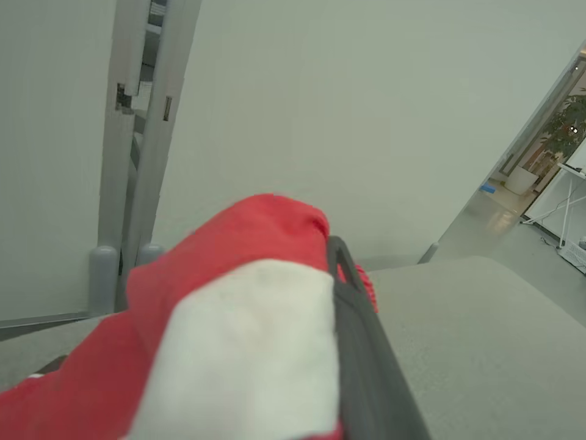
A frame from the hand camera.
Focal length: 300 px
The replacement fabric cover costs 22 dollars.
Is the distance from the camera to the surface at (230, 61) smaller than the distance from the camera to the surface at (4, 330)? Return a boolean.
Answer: true
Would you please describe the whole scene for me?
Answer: A soft red and white item fills the foreground, with a dark gripper-like part beside it, above a pale flat surface. Behind it are plain light panels with a gap between them and metal-looking edges. On the right, part of a room with a shiny floor and a potted plant can be seen.
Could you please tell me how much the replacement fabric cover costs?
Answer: 22 dollars
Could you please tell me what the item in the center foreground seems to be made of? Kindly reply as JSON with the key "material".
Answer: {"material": "fabric"}
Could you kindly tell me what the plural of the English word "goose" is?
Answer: Geese
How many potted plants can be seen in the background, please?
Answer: One potted plant
